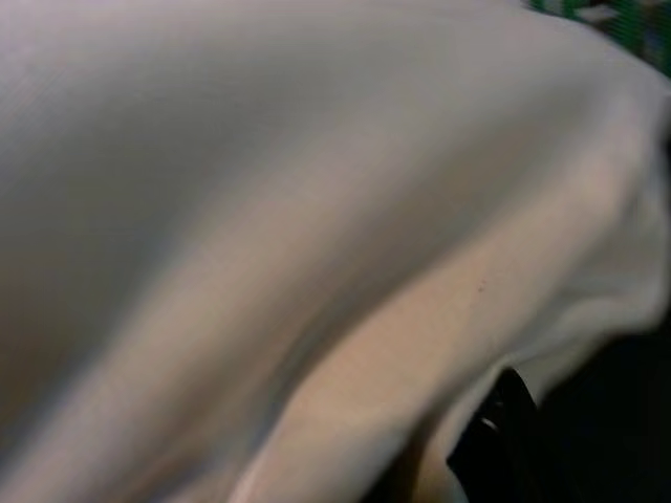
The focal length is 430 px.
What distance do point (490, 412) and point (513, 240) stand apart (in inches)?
1.23

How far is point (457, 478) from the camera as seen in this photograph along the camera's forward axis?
69mm

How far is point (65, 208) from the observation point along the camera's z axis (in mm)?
89

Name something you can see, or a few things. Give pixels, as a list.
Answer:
- cloth [261, 209]

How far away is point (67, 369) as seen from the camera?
0.08 m

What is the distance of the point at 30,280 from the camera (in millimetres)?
84

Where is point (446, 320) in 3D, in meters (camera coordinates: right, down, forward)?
(0.019, 0.013, 0.072)

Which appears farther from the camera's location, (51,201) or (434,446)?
(51,201)

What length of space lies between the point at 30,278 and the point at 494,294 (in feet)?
0.30

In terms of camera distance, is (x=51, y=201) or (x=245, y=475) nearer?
(x=245, y=475)

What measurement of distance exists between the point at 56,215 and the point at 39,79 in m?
0.04

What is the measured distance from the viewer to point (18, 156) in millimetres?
100

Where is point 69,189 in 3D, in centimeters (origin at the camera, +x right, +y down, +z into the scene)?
(-5.7, -1.2, 9.0)

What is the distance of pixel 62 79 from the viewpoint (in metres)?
0.10

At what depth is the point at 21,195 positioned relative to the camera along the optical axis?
3.55 inches

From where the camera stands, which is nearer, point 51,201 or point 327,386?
point 327,386

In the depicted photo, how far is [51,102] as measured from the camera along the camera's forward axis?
9.8 cm
